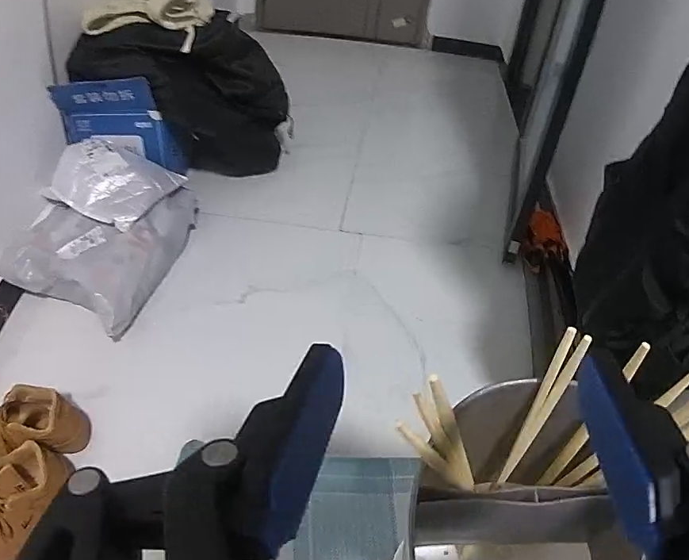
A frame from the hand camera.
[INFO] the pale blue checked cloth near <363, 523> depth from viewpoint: 31.6 centimetres
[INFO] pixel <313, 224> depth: 120.7 centimetres
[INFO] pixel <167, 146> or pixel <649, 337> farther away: Pixel <167, 146>
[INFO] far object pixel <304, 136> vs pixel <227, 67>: Pixel <304, 136>
